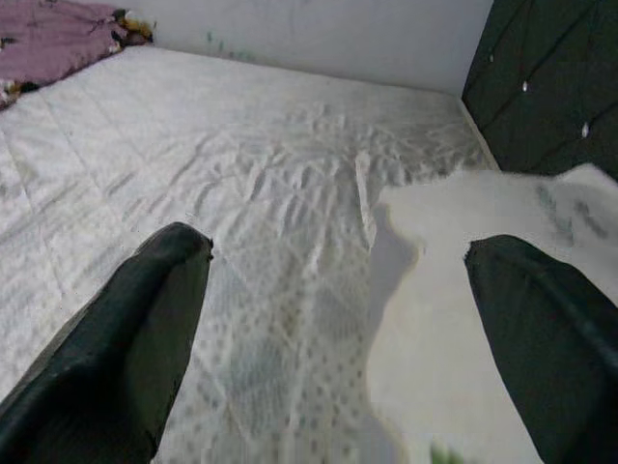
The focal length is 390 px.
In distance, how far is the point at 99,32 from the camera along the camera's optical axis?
1.240 metres

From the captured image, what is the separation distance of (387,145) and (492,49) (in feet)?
1.414

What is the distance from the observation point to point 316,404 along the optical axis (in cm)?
40.7

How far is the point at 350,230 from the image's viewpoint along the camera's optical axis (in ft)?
2.136

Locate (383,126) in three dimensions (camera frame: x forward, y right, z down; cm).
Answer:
(100.3, 19.1, -26.0)

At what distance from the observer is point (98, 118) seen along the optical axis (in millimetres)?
859

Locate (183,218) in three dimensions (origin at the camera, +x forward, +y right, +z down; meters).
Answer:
(0.616, -0.195, -0.015)

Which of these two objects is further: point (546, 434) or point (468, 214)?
point (468, 214)

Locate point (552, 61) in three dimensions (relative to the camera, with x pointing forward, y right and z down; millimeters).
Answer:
(734, 456, -311)

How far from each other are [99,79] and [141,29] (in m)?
0.368

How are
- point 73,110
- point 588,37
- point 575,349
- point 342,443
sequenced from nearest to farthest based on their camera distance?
point 575,349 → point 342,443 → point 588,37 → point 73,110

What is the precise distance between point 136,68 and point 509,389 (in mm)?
1287

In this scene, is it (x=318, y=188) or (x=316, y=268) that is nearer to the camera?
(x=316, y=268)

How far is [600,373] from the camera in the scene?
6.1cm

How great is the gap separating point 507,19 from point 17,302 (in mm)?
1153

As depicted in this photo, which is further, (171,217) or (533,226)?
(171,217)

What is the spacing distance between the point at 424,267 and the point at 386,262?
0.070 meters

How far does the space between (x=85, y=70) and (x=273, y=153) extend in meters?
0.664

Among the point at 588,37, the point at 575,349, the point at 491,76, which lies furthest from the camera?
the point at 491,76

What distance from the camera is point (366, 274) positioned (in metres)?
0.575

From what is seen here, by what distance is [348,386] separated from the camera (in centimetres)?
42.9

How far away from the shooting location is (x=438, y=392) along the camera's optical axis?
11.35 inches

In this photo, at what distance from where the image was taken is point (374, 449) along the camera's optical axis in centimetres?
30.6
